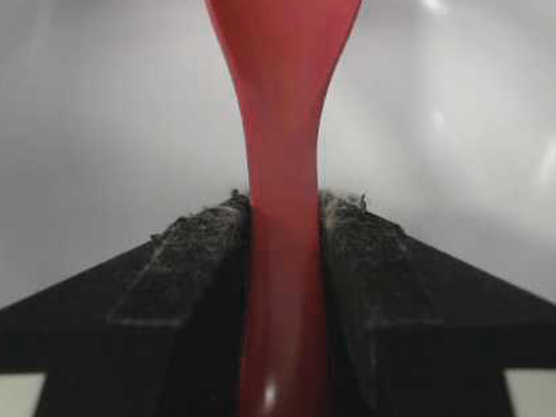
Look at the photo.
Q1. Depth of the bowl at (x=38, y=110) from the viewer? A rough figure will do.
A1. 8 inches, roughly.

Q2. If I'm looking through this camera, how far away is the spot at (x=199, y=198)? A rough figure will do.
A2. It's about 9 inches away.

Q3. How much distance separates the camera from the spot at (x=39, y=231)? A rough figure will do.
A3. Maybe 8 inches.

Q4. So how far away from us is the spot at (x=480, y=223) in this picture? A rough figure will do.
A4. That's 8 inches.

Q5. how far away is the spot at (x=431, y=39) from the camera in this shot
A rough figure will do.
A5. Depth: 9 inches.

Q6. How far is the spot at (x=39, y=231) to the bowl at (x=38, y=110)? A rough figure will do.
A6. Close to 1 inch.

